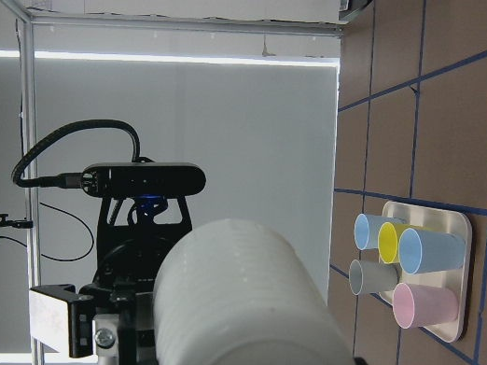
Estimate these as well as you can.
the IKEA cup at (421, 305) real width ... 6 cm.
